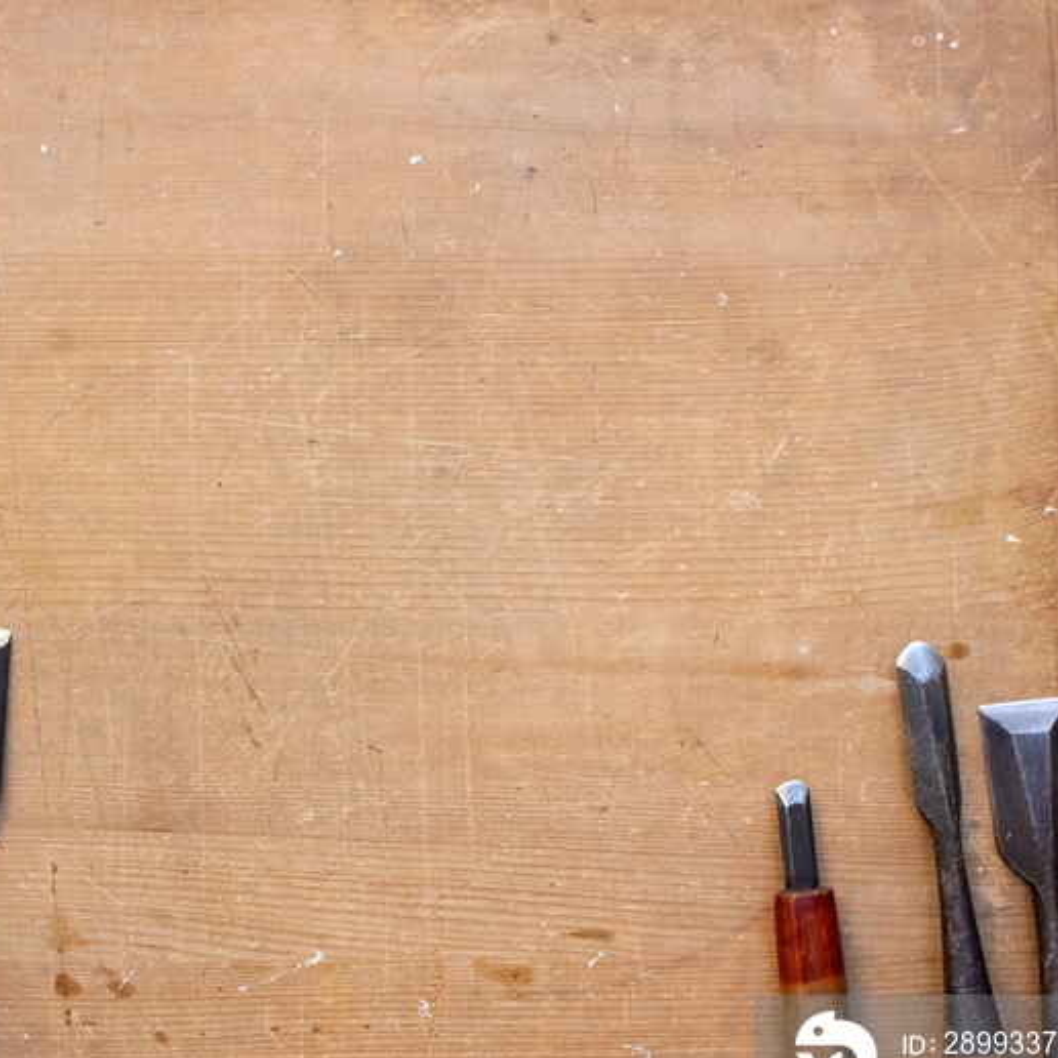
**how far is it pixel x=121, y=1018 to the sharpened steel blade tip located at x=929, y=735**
259mm.

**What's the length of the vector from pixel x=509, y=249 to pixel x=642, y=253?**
41mm.

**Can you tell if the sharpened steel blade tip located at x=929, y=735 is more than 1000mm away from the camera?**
No.

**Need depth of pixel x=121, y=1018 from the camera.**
459mm.

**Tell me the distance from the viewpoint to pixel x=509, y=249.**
466mm.

